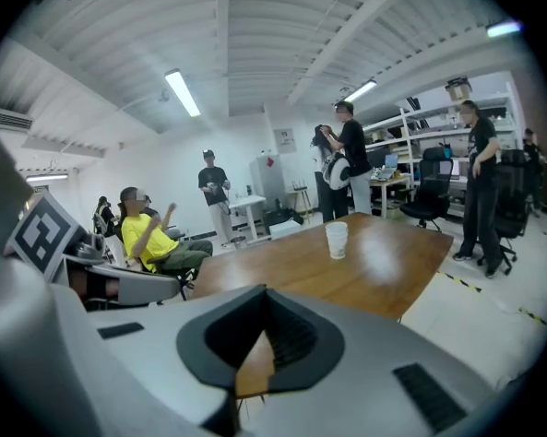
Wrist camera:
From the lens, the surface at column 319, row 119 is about 3161 mm away.
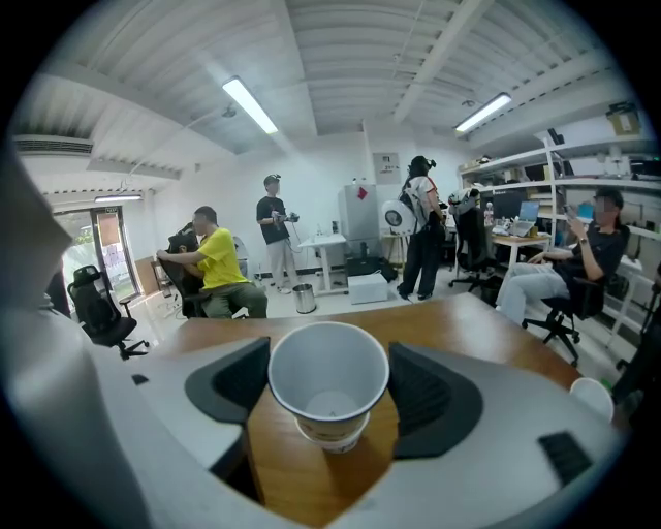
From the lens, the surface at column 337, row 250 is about 2971 mm away.
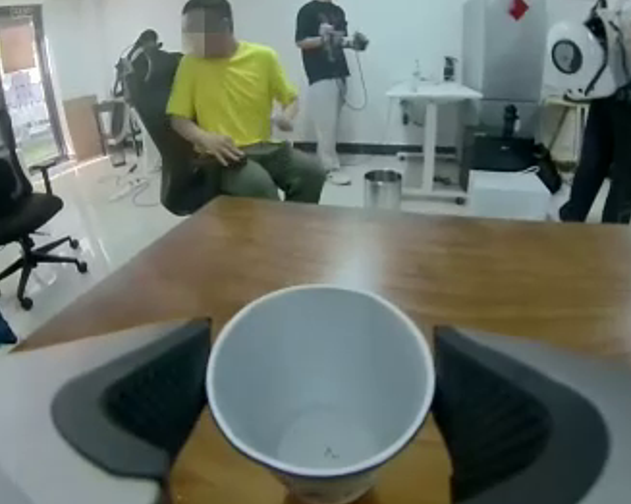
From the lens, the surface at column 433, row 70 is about 2198 mm away.
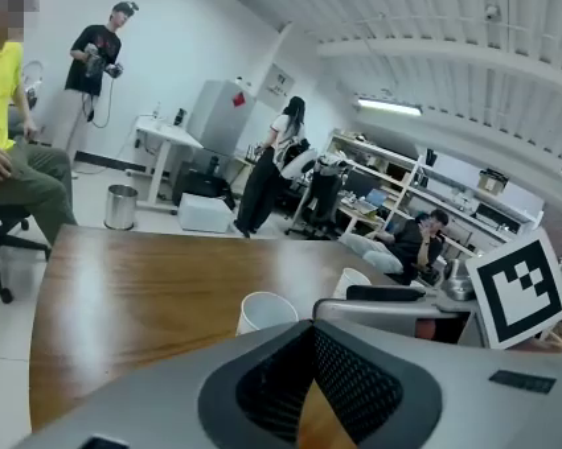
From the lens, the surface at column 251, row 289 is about 402 mm away.
